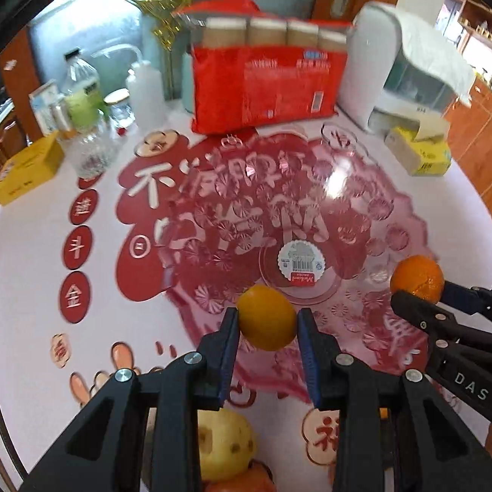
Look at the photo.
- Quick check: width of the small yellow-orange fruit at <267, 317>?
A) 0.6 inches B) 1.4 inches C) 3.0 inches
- B
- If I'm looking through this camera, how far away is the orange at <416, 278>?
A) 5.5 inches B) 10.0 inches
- A
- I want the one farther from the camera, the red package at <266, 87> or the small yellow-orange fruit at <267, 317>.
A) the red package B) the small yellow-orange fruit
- A
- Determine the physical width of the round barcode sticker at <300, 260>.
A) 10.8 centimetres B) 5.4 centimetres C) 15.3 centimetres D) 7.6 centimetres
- B
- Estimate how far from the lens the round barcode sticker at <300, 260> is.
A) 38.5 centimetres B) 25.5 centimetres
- B
